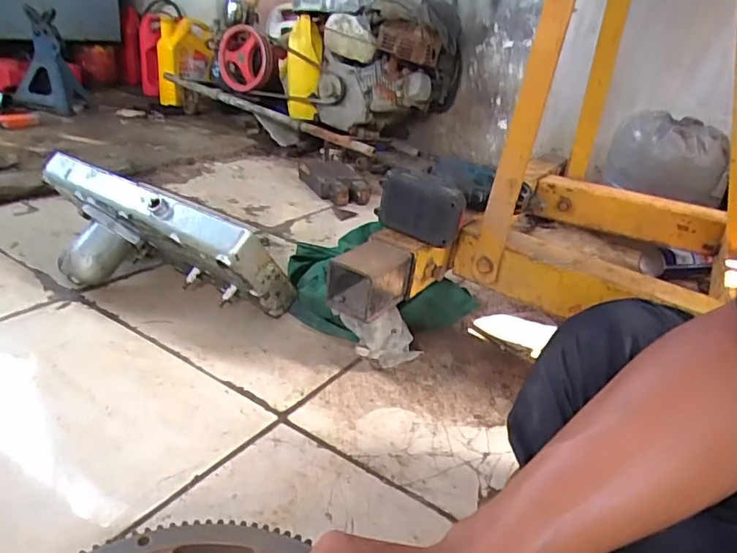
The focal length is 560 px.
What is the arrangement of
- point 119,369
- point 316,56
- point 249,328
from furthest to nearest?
point 316,56
point 249,328
point 119,369

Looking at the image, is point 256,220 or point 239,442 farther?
point 256,220

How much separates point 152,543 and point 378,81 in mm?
1271

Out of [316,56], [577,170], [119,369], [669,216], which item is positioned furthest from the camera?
[316,56]

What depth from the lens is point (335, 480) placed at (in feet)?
1.846

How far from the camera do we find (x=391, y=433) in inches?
25.25

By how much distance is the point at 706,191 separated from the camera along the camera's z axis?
1224 mm

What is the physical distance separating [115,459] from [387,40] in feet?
3.696

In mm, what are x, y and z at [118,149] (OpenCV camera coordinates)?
(-610, -310, 1365)

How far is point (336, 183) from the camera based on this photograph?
130.3cm

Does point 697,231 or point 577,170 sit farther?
point 577,170

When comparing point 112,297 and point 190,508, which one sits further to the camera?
point 112,297

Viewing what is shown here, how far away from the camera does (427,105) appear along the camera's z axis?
152.7 centimetres

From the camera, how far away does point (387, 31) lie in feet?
4.283

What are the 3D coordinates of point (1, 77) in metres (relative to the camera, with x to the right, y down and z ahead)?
(-1.138, -0.618, 1.735)

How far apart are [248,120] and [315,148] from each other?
0.251 meters

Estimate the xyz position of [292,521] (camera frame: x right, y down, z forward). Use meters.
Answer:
(-0.069, 0.224, 0.513)

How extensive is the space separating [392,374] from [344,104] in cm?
94.9

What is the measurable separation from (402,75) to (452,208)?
0.830 meters

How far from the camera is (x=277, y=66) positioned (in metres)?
1.552

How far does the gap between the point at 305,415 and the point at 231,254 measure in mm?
213

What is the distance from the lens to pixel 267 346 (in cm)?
75.3

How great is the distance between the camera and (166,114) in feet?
5.607
